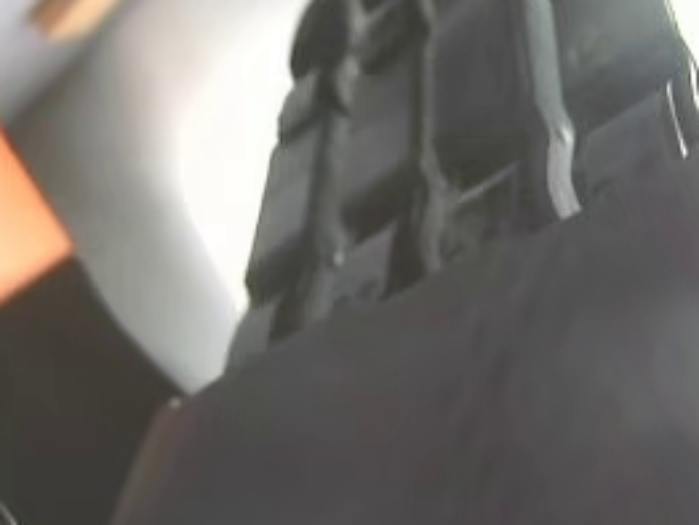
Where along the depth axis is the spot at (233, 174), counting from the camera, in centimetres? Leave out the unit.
50.6
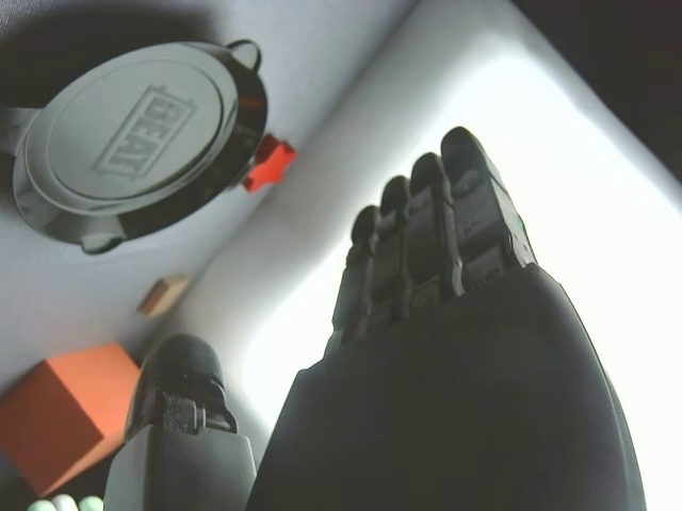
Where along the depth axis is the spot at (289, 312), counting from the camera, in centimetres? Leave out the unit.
46.2
